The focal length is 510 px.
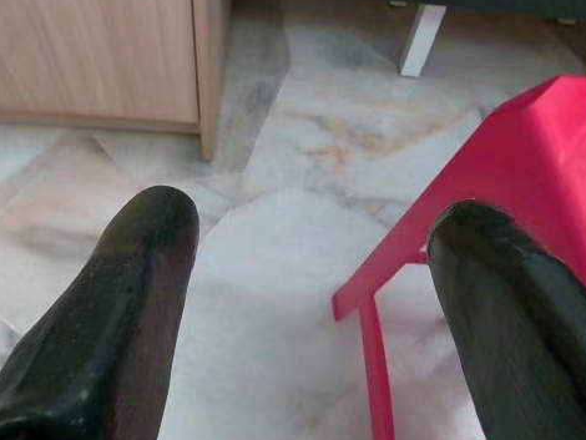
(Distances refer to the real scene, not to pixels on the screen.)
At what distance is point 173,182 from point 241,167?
11.2 cm

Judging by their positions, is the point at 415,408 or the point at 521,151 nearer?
the point at 521,151

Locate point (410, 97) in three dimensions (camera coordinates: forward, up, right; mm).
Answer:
(977, 236, 227)

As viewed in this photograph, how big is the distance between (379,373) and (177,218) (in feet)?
1.617

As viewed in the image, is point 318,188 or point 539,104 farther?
point 318,188

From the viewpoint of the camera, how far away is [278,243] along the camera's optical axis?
0.765 meters

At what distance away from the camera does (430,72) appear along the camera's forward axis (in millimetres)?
1024

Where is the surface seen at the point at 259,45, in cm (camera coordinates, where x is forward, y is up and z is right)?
(100.8, 35.2, -6.7)

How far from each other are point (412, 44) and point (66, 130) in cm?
63.6

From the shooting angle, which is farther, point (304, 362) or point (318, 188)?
point (318, 188)

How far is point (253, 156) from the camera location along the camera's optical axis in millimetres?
852

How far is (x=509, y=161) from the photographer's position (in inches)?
13.54

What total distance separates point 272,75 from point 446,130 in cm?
34.4

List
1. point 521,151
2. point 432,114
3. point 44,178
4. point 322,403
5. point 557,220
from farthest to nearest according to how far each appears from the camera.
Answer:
point 432,114 → point 44,178 → point 322,403 → point 521,151 → point 557,220

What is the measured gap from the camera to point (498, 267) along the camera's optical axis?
3.08 inches

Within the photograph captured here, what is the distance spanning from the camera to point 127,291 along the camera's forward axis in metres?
0.067

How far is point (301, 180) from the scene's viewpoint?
83.7 cm

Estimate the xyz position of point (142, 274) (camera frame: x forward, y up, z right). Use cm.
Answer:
(7.1, -0.8, -2.1)

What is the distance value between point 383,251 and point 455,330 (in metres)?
0.469

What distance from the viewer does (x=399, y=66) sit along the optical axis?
102.1 centimetres

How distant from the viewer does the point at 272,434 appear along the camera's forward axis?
24.37 inches

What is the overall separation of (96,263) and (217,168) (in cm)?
76.8

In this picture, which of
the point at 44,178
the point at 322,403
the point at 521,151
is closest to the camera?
the point at 521,151
